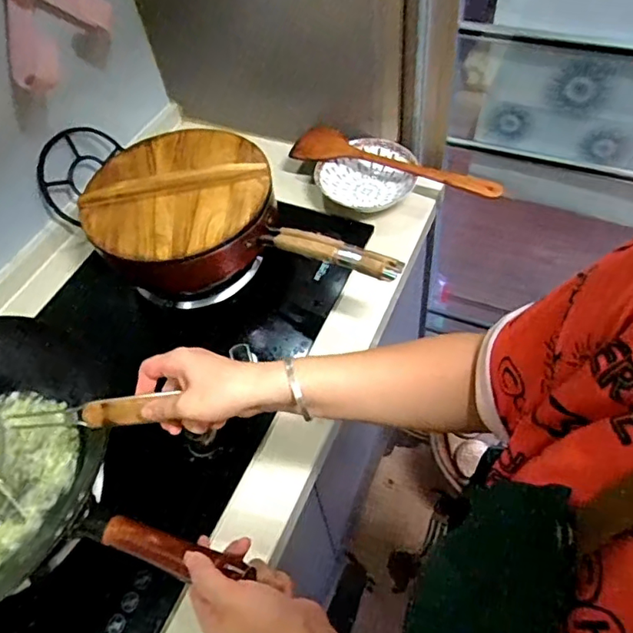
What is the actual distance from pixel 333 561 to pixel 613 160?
110.3 cm

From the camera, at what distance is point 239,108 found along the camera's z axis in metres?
1.20

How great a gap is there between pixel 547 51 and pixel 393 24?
0.24 metres

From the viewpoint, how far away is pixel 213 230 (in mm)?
746

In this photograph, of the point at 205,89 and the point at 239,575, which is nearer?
the point at 239,575

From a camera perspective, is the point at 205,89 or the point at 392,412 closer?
the point at 392,412

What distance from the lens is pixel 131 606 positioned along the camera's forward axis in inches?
25.04

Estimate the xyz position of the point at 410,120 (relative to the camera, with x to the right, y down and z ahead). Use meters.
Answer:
(0.181, -0.375, 1.035)

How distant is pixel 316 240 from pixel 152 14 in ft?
2.28

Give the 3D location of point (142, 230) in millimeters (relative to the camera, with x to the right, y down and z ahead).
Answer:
(-241, -119, 760)

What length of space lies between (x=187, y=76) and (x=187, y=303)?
1.968 feet

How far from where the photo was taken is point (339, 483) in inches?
57.44

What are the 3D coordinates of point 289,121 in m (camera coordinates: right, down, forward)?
(-0.059, -0.437, 1.211)

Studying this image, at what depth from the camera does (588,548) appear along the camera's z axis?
270 mm

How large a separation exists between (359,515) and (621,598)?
4.092 ft

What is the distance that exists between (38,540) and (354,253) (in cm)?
47.4

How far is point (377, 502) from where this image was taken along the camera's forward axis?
1.46 metres

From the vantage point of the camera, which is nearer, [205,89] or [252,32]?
[252,32]

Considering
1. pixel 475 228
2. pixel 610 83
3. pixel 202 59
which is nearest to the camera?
pixel 610 83

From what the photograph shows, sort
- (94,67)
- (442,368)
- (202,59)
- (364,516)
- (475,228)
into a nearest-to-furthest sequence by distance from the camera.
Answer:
(442,368)
(94,67)
(202,59)
(364,516)
(475,228)

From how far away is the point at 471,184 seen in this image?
0.87 metres

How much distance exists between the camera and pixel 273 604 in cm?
42.9

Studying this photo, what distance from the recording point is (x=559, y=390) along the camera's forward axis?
0.33 m
